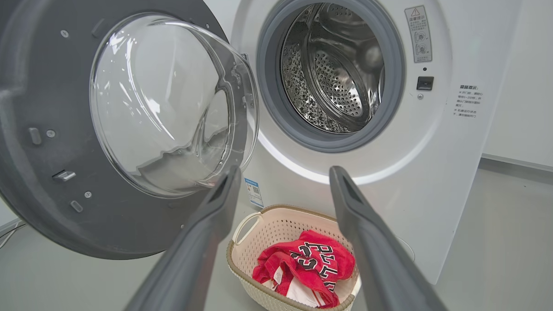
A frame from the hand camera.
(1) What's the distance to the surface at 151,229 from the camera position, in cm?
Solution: 33.8 cm
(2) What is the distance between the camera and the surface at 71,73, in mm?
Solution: 242 mm
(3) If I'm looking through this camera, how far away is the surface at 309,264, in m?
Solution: 0.515 m
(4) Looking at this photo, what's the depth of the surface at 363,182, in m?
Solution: 0.502 m
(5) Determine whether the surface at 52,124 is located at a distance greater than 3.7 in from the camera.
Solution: Yep
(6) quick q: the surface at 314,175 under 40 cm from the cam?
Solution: Nope
